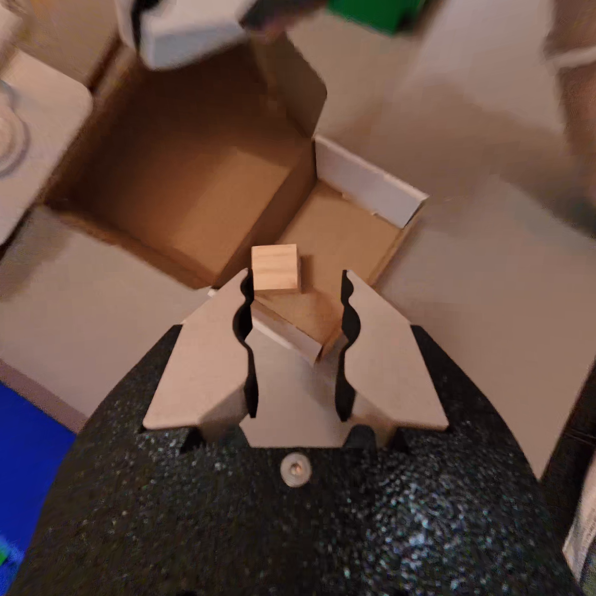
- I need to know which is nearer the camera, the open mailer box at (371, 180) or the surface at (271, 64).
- The surface at (271, 64).
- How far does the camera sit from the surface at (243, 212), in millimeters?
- Around 196 mm.
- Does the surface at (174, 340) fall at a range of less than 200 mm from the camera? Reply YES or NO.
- YES.
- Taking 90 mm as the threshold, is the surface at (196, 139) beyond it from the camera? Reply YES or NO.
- YES.
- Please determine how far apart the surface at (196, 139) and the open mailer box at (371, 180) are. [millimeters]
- Around 135 mm.
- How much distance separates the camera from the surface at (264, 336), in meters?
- Around 0.249 m.
